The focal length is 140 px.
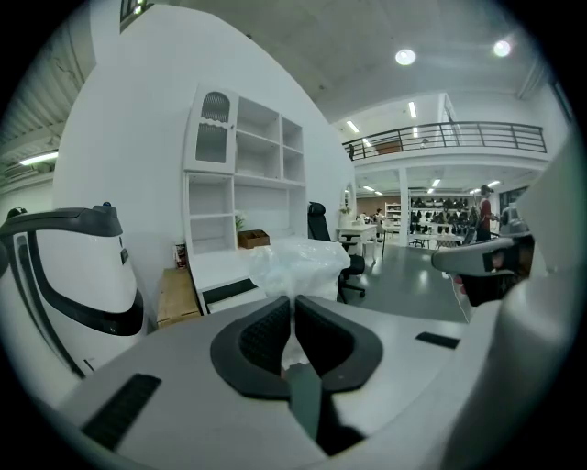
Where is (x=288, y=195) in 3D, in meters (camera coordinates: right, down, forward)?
(-0.044, -0.386, 1.411)

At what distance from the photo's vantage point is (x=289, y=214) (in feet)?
4.715

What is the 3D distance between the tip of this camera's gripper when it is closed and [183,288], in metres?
0.672

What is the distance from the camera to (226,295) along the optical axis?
55.9 cm

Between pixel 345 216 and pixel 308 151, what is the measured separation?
1160mm

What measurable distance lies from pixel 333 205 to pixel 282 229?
43.02 inches

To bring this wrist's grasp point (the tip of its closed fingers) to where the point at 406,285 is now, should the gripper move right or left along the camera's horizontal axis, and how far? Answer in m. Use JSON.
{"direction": "right", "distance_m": 1.575}

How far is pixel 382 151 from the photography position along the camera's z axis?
3661 mm

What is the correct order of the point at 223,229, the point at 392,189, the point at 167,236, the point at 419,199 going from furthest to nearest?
1. the point at 392,189
2. the point at 419,199
3. the point at 223,229
4. the point at 167,236

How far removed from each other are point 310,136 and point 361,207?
156.08 inches

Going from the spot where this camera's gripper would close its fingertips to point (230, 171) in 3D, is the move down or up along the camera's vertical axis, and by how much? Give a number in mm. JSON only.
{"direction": "up", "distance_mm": 424}

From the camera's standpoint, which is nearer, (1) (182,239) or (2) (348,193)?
(1) (182,239)

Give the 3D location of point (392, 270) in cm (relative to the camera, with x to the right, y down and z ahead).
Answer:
(172.1, 64.8, 205.3)

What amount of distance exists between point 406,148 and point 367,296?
4.618 meters

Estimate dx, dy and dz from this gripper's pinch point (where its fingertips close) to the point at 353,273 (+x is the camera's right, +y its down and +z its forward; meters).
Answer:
(0.577, 0.332, 1.127)

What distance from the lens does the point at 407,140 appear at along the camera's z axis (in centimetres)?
305.8

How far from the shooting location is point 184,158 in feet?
1.872

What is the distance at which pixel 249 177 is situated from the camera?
0.870m

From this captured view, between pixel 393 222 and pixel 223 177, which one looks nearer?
pixel 223 177

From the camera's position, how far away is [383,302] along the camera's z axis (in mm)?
1289

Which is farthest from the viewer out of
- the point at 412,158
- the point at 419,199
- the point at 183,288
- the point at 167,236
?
the point at 419,199

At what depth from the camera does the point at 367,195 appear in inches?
181.59

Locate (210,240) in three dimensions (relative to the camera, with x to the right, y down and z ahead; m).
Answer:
(-0.596, 0.051, 0.918)

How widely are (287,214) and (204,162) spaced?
927 mm

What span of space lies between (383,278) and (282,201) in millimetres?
1840

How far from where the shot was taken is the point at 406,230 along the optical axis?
134.41 inches
